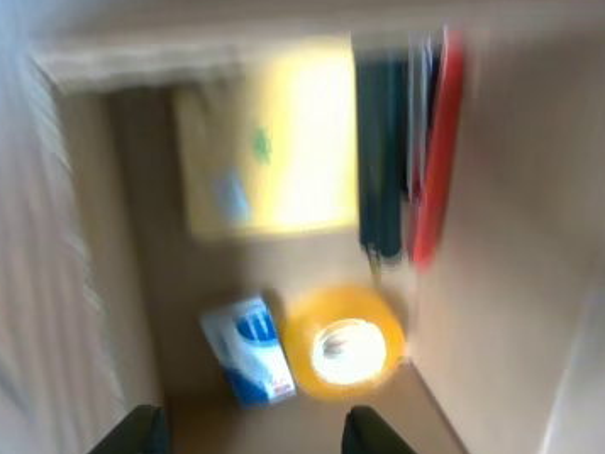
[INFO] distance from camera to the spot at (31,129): 0.197m.
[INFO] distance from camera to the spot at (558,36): 0.159m.
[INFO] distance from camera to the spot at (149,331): 0.238m.
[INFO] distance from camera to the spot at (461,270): 0.230m.
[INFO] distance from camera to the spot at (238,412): 0.262m.
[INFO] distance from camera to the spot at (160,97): 0.198m.
